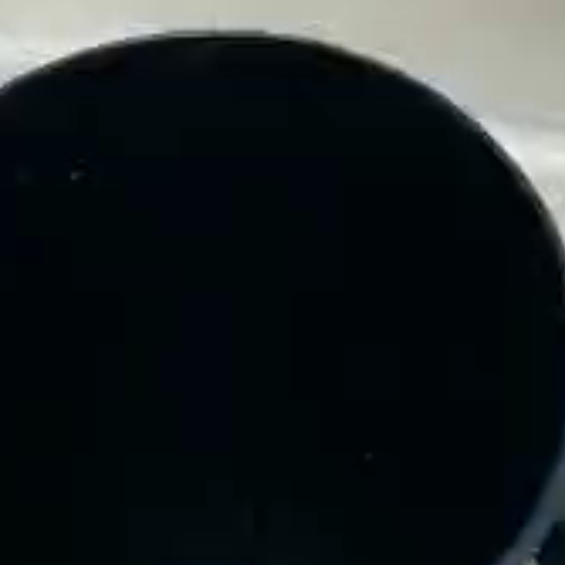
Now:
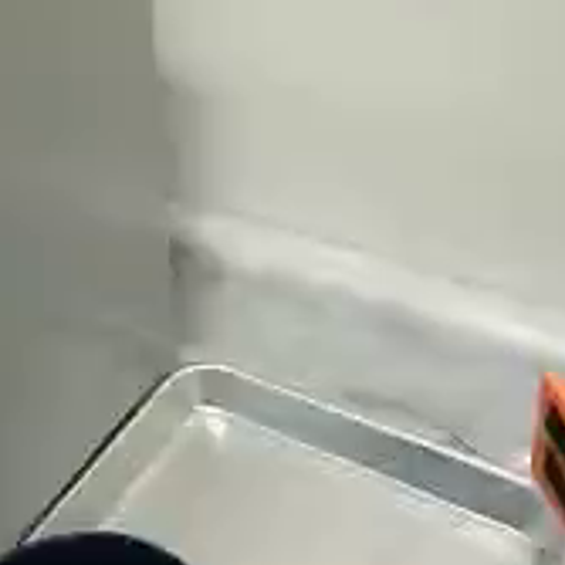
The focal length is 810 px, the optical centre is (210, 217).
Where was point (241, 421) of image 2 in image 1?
hidden
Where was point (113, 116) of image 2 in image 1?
out of view
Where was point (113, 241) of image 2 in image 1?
out of view
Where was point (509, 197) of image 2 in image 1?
out of view
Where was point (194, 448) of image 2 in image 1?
out of view
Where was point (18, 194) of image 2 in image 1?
out of view
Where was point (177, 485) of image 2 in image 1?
out of view
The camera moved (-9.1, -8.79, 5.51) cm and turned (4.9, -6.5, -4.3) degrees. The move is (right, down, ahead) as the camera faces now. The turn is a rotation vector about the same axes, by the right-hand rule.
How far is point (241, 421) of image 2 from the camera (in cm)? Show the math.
In image 1: hidden, so can't triangulate
Depth ≈ 49.0 cm
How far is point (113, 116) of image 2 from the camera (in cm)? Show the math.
In image 1: out of view, so can't triangulate
Depth ≈ 36.8 cm
